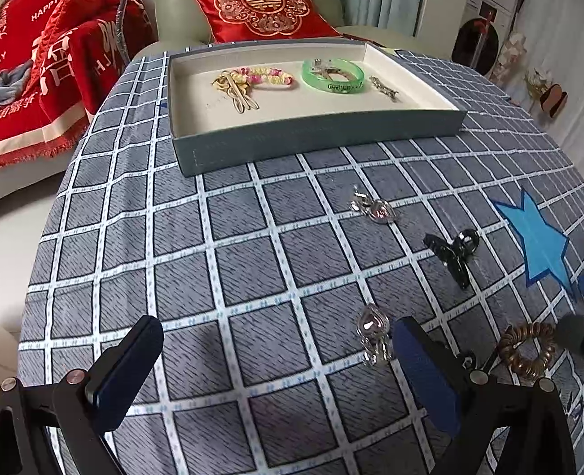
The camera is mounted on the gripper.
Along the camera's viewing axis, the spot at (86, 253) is 5.9 in out.
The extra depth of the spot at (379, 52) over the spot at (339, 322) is 7.4 in.
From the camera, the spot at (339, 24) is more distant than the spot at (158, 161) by 28.4 in.
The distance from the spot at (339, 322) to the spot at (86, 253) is 6.6 in.
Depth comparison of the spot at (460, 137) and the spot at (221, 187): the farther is the spot at (460, 137).
